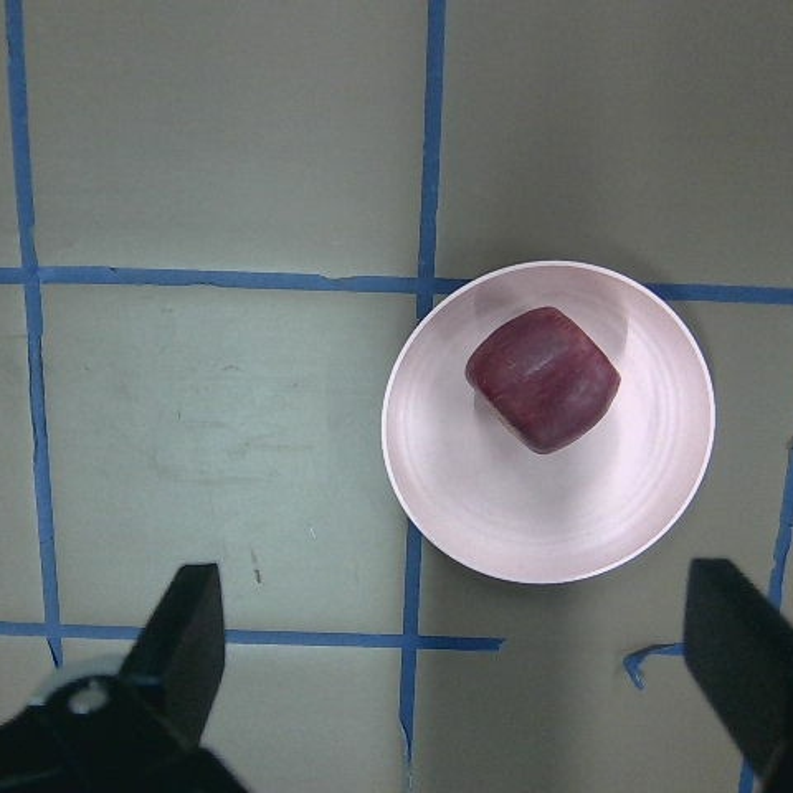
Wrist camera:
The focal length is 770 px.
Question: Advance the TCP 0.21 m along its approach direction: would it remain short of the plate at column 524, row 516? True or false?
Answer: True.

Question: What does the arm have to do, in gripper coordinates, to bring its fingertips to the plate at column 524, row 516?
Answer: Right 0.063 m / down 0.107 m / forward 0.320 m.

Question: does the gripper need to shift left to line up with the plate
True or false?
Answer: False.

